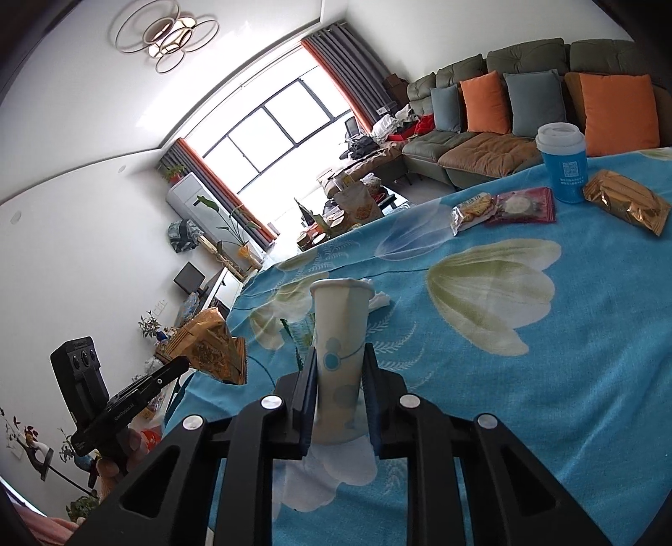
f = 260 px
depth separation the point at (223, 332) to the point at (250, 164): 416.9 centimetres
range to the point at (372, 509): 11.9 centimetres
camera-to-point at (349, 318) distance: 10.3 centimetres
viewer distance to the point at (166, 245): 258.6 centimetres
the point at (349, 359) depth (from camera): 10.2 centimetres
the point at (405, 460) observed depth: 13.5 centimetres
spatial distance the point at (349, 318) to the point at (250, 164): 531.3 centimetres
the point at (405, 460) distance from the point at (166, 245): 330.5 centimetres
